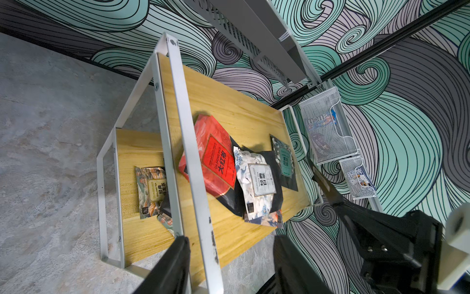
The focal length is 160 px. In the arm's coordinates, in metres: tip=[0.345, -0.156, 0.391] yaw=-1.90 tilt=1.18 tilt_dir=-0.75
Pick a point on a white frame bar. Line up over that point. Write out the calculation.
White frame bar: at (209, 251)
Going straight down, the gripper lands at: (204, 245)
Offset right in the picture ≈ 0.004 m
Offset up in the picture ≈ -0.004 m
Picture right, in the arm's axes = (cos(yaw), sin(yaw)) = (cos(-1.90), sin(-1.90)) = (-0.323, -0.946)
Picture up, in the arm's axes = (-sin(yaw), cos(yaw)) = (0.946, -0.323)
Move = offset right × picture right + offset up × picture up = 0.004 × (-0.323, -0.946) + (-0.004) × (0.946, -0.323) = (-0.005, -0.002) m
New position = tip + move = (0.345, -0.156) + (-0.005, -0.002) = (0.340, -0.158) m
Distance to move = √((-0.005)² + (-0.002)²) = 0.005 m
Lined up before moving (within 0.02 m)? 0.005 < 0.02, so yes
